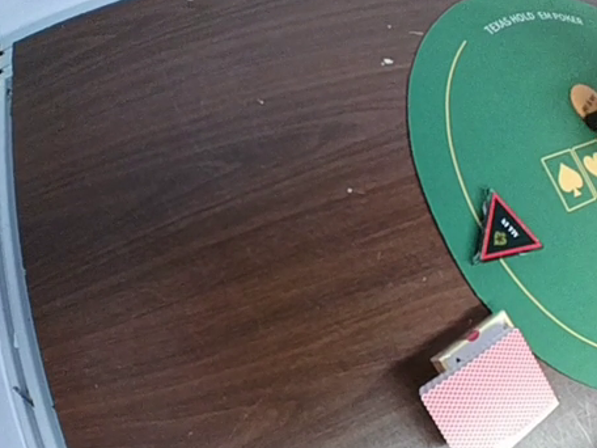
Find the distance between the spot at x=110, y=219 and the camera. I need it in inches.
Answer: 13.1 inches
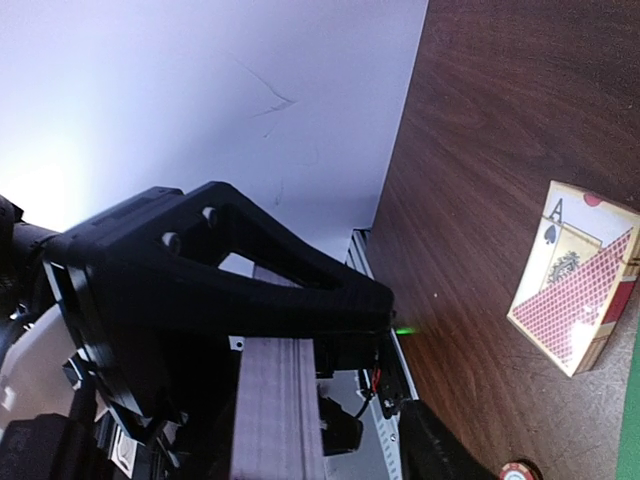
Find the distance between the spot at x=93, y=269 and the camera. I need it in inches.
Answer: 2.8 inches
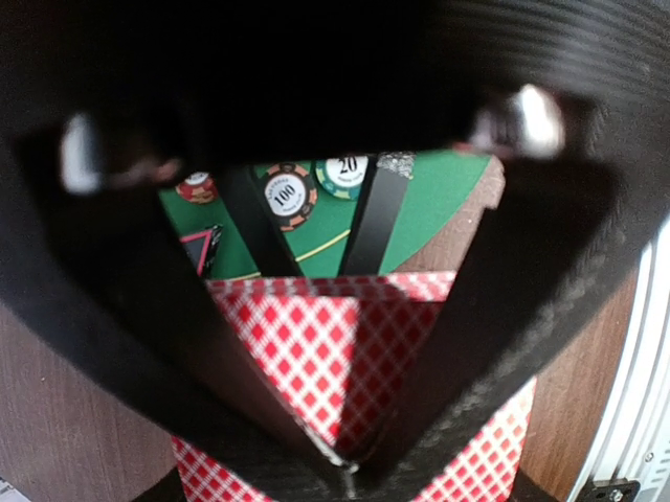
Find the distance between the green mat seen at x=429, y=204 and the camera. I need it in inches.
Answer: 8.6 inches
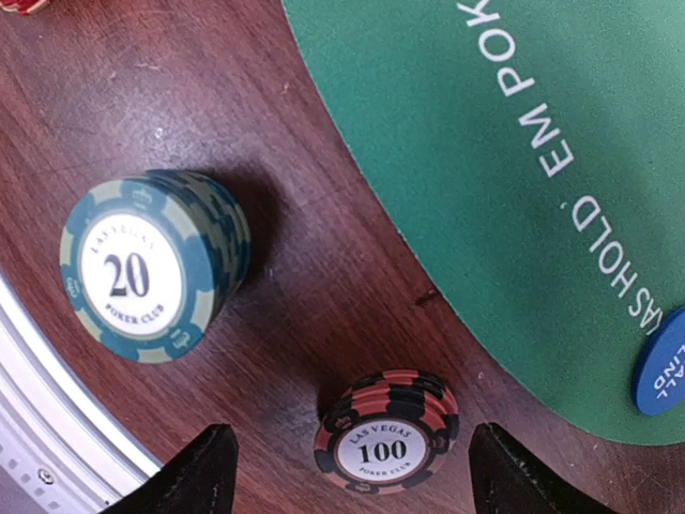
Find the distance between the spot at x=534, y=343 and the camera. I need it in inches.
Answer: 3.9 inches
